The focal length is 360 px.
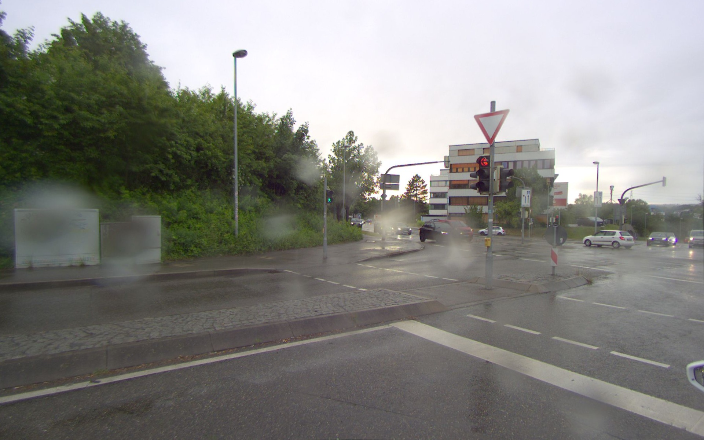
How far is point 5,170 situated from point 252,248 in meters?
8.43

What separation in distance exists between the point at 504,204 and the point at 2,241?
59027mm

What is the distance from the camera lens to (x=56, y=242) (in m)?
9.96

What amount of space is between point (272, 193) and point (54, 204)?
1164 cm

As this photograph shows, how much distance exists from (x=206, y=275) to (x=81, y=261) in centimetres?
383

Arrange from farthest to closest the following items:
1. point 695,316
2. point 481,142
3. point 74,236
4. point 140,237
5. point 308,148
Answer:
point 308,148
point 140,237
point 74,236
point 481,142
point 695,316

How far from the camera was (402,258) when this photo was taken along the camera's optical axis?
15028 millimetres

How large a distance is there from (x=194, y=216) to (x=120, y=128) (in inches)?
162

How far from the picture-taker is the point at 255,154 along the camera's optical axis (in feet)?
71.0

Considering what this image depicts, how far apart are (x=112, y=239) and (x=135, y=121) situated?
4810 mm

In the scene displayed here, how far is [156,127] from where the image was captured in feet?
46.8

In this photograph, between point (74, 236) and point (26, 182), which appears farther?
point (26, 182)

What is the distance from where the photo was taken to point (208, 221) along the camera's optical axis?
591 inches

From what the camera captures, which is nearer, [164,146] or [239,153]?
[164,146]

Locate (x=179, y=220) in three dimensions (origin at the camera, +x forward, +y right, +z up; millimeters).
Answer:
(14118, -6867, 80)

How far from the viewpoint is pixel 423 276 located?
33.3ft

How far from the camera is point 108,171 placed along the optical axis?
1371cm

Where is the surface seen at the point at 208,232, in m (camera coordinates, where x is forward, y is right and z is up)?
(13.92, -5.62, -0.36)

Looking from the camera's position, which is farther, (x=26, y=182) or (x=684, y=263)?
(x=684, y=263)

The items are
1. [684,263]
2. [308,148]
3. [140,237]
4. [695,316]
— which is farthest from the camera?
[308,148]

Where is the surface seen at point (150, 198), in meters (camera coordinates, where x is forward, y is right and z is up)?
(14.76, -8.34, 0.93)

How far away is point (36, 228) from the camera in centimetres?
971

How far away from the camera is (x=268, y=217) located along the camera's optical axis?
1895 cm
